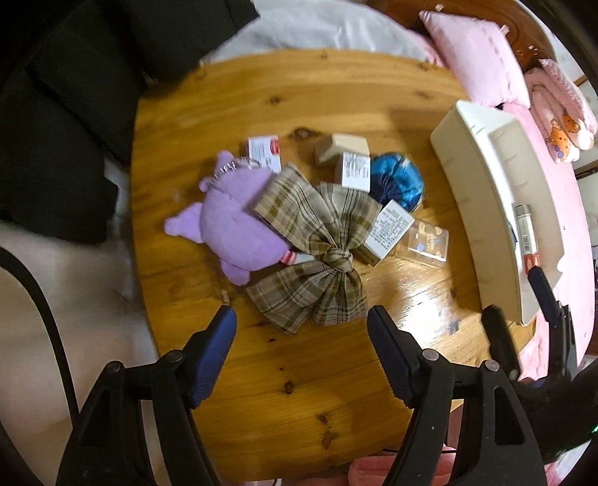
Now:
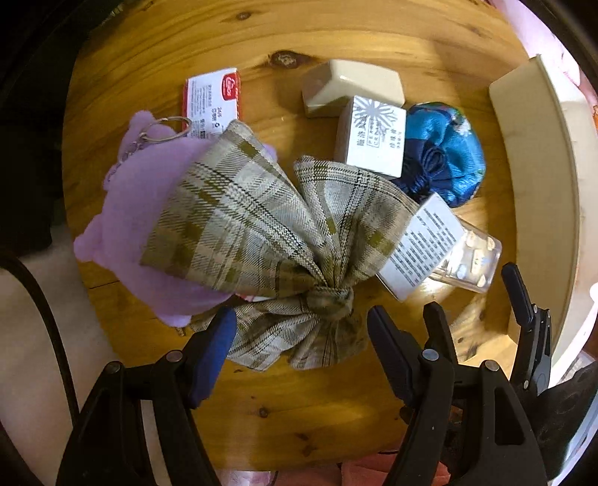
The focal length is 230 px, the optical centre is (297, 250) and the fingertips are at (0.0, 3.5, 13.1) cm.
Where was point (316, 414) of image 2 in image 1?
[336, 388]
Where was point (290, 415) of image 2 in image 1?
[312, 390]
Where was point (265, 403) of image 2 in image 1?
[291, 376]
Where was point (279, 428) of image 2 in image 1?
[302, 408]
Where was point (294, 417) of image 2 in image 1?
[316, 392]
